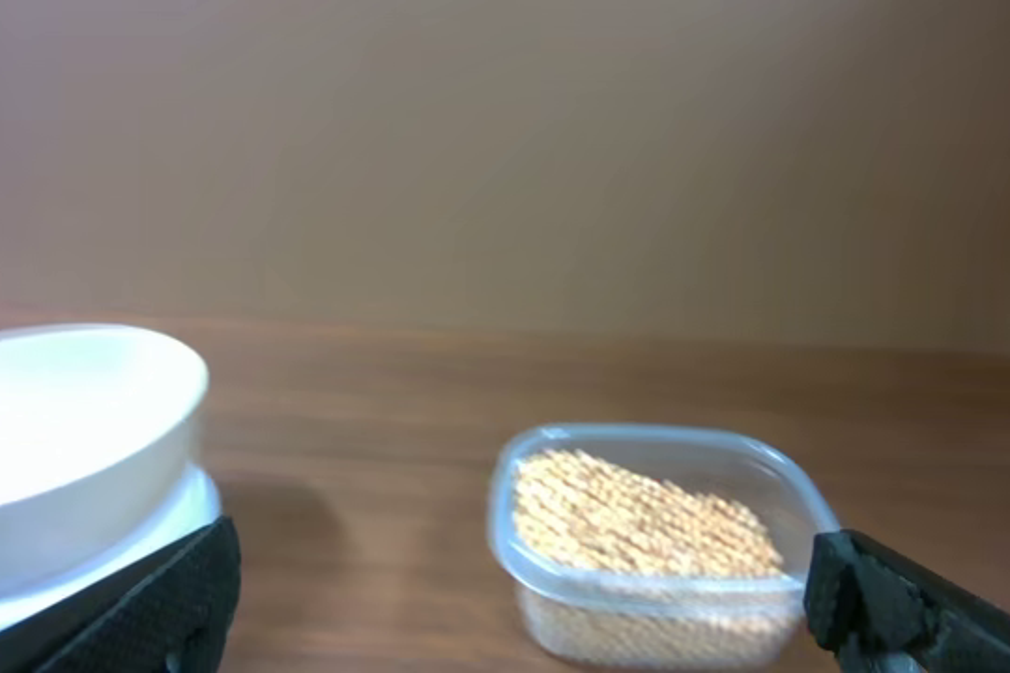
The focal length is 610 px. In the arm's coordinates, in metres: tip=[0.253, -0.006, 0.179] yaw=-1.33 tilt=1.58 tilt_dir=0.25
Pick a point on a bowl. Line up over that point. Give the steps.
Bowl: at (73, 399)
Going straight down, the gripper lands: below the image
Error right in the image ≈ -0.269 m
Error up in the image ≈ 0.233 m
Image right, in the arm's axes = (cos(yaw), sin(yaw)) = (cos(-1.33), sin(-1.33)) = (0.238, -0.971)
Image up, in the arm's axes = (-sin(yaw), cos(yaw)) = (0.971, 0.238)
Move = error right × image right + error up × image up = -0.269 × (0.238, -0.971) + 0.233 × (0.971, 0.238) = (0.162, 0.317) m
New position = tip + move = (0.253, -0.006) + (0.162, 0.317) = (0.415, 0.311) m
Distance to move = √(0.162² + 0.317²) = 0.356 m
Lined up before the move (within 0.02 m)? 0.356 ≥ 0.02, so no
